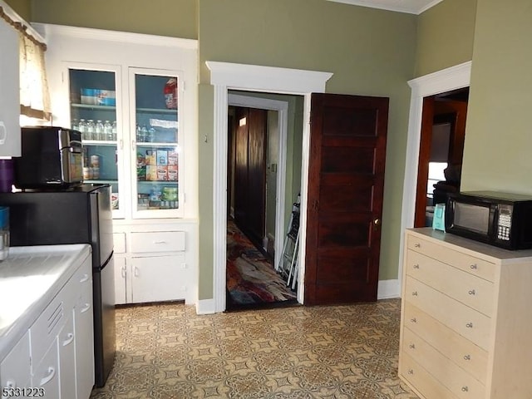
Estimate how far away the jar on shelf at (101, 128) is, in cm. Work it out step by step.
Edge pixels: (100, 120), (100, 140)
Physical size ≈ 18.9 cm
Size in pixels = 140 - 120 = 20 px
Focal length ≈ 350 px
Distance from the camera = focal length × physical size / size in pixels = 350 × 18.9 / 20 = 330.7 cm
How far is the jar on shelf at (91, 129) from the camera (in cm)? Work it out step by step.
Edge pixels: (91, 119), (92, 140)
Physical size ≈ 19.0 cm
Size in pixels = √((92 - 91)² + (140 - 119)²) = 21 px
Distance from the camera = focal length × physical size / size in pixels = 350 × 19.0 / 21 = 316.7 cm
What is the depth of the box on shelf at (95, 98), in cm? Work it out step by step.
Edge pixels: (80, 95), (115, 98)
Physical size ≈ 32.8 cm
Size in pixels = √((115 - 80)² + (98 - 95)²) = 35 px
Distance from the camera = focal length × physical size / size in pixels = 350 × 32.8 / 35 = 328.0 cm
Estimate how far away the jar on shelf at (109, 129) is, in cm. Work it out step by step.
Edge pixels: (108, 120), (109, 140)
Physical size ≈ 19.0 cm
Size in pixels = √((109 - 108)² + (140 - 120)²) = 20 px
Distance from the camera = focal length × physical size / size in pixels = 350 × 19.0 / 20 = 332.5 cm
